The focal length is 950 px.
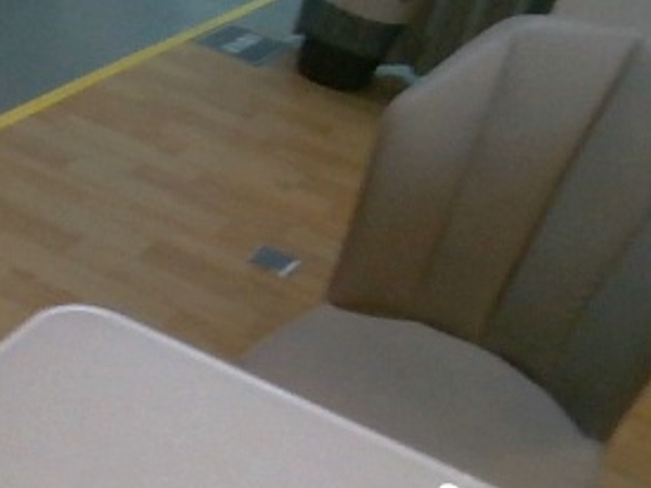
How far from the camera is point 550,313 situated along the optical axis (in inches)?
55.26

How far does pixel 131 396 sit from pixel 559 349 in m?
0.887

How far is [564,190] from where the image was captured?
4.512 ft

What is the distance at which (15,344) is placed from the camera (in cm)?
65.0

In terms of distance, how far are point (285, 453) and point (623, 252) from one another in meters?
0.818

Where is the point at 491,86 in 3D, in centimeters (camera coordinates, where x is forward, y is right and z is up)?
(136.5, 21.6, 20.7)

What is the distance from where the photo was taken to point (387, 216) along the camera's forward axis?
55.21 inches

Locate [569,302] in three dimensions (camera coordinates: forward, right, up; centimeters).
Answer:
(138.4, 33.2, -8.5)

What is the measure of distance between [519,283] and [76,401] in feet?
3.021

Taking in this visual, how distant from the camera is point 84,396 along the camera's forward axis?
0.624m

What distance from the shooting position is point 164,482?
578mm

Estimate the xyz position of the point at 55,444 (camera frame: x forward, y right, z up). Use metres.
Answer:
(0.577, -0.171, -0.126)

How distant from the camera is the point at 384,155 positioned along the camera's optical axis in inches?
54.11

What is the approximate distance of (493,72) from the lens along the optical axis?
136.3 cm

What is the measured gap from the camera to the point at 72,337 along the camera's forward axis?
0.676m
